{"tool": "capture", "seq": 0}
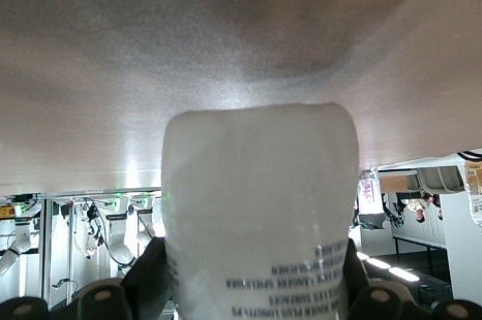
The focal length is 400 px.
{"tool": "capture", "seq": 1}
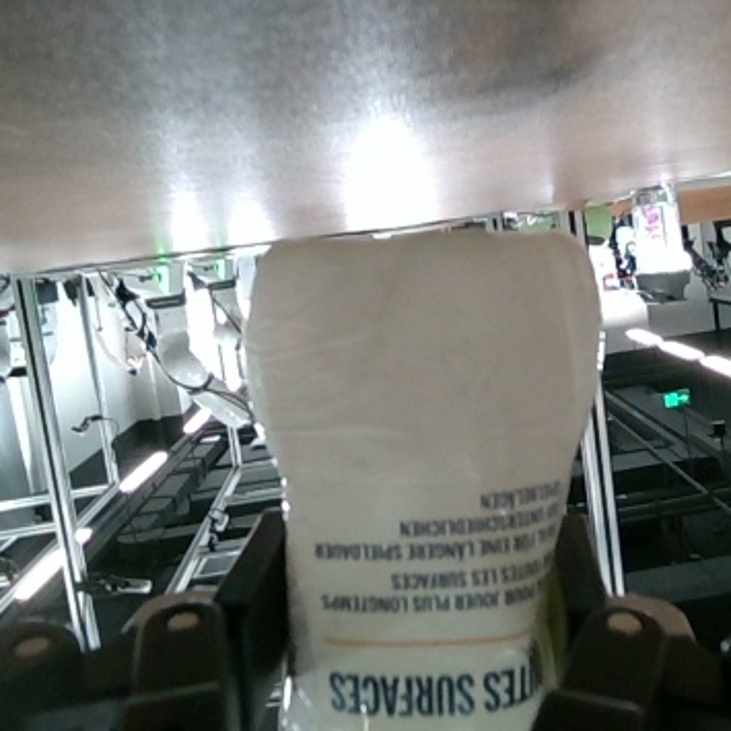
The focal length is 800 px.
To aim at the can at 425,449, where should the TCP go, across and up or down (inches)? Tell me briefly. I'd say 0.1 inches right and 1.6 inches up.
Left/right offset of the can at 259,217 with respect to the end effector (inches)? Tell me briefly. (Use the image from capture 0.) Roughly 0.2 inches right.
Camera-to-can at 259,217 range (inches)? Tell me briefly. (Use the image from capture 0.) The depth is 4.9 inches.
